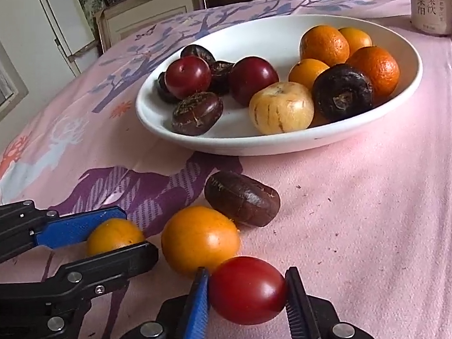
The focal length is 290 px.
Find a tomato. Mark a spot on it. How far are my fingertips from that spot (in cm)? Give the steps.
Where the fingertips would meet: at (251, 282), depth ≈ 12.9 cm
Tomato: at (247, 290), depth ≈ 10.5 cm
Forward = object depth - fingertip depth = 10.5 - 12.9 = -2.4 cm
Right of the fingertips ≈ -0.1 cm
Down from the fingertips ≈ -0.4 cm
Distance = sqrt(forward^2 + right^2 + down^2) = sqrt((-2.4)^2 + (-0.1)^2 + (-0.4)^2) = 2.4 cm
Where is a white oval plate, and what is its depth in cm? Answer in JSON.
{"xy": [274, 39], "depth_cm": 31.0}
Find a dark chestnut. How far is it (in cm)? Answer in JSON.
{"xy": [198, 111], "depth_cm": 20.4}
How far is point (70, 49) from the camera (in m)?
1.140
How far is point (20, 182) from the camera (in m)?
0.282
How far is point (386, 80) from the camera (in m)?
0.174
